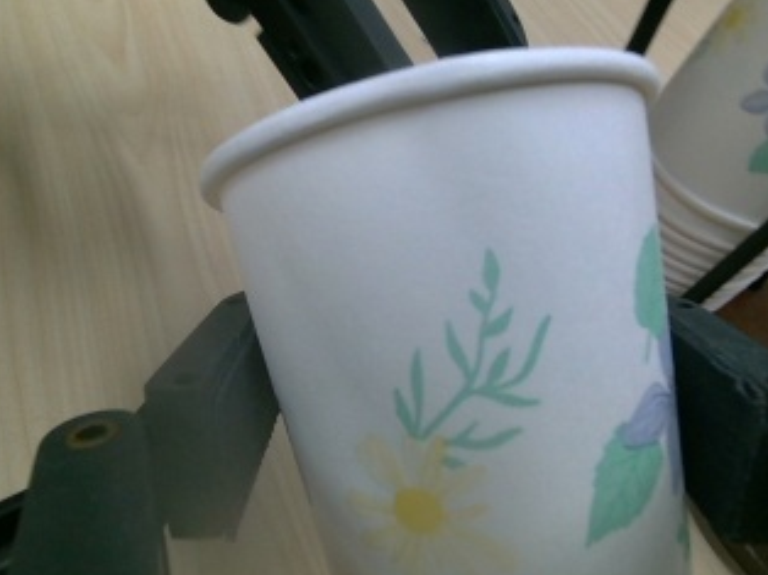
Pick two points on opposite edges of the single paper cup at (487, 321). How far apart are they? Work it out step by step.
Physical size ≈ 5.4 cm
Edges: (260, 337), (665, 310)
Apparent size = √((665 − 260)² + (337 − 310)²) = 406 px
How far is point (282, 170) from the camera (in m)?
0.060
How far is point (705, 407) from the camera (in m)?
0.076
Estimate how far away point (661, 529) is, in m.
0.068
